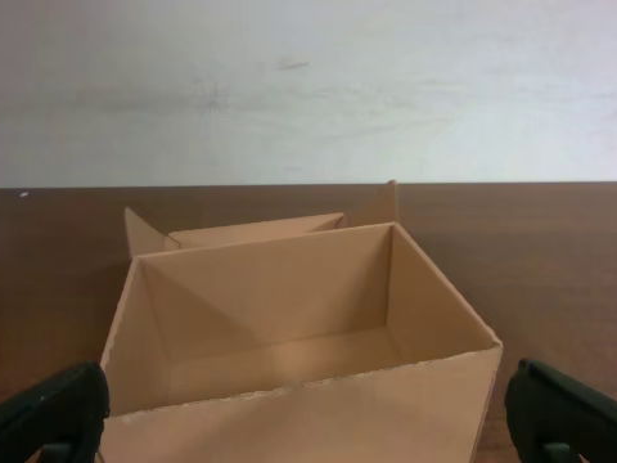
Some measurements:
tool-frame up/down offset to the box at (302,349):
16.2cm down
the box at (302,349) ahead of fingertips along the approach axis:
19.2cm
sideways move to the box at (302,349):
0.9cm left
